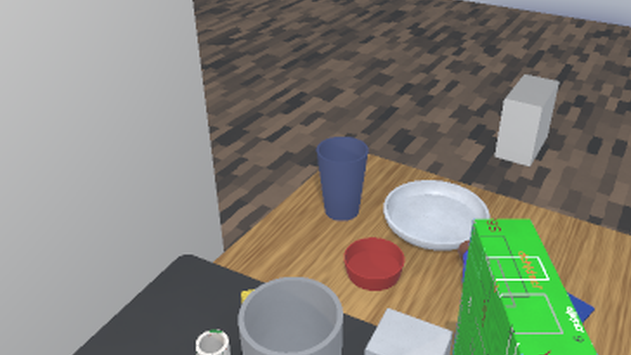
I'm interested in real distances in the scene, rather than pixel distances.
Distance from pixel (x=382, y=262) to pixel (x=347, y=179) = 4.5 inches
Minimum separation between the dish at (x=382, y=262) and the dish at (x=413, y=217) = 0.9 inches
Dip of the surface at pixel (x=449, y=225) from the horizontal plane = 0 deg
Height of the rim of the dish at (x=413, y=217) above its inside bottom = 0.7 inches
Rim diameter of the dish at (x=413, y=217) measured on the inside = 5.2 inches
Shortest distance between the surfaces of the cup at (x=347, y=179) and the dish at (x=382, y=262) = 2.5 inches
